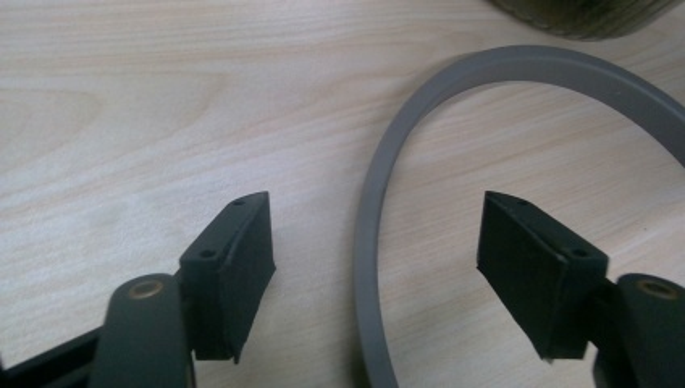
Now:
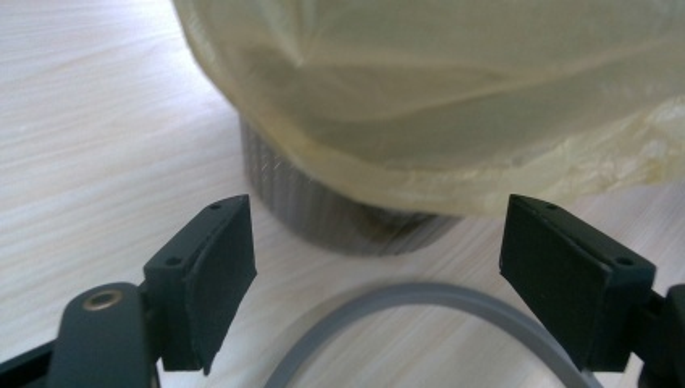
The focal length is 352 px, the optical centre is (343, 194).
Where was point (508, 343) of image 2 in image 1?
[668, 164]
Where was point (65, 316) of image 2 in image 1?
on the gripper
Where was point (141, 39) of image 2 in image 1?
out of view
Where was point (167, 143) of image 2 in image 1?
out of view
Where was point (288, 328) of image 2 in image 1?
[440, 61]
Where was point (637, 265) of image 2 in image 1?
on the gripper
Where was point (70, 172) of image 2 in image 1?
out of view
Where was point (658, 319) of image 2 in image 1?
on the gripper
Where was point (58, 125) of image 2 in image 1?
out of view
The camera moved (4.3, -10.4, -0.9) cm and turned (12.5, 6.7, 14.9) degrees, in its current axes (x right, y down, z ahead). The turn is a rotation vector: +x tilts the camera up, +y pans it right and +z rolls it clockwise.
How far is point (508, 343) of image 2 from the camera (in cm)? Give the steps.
Same point in image 1: (668, 164)
Lens distortion: small
Corrected for the turn = (668, 164) rotated by (-12.5, -6.7, -14.9) degrees = (588, 170)
Shift in y = 170 − 343 = -173 px
Pixels from centre = 170 − 194 = -24 px
Depth = (focal length × move down − pixels from centre × move ahead) ÷ shift = (352 × (-10.4) − (-24) × (-0.9)) ÷ (-173) = (-3660.8 − 21.6) ÷ (-173) = -3682.4 ÷ (-173) = 21.3 cm
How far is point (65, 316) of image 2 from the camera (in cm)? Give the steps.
Same point in image 1: it moves with the camera, so can't triangulate
Estimated depth ≈ 5.9 cm
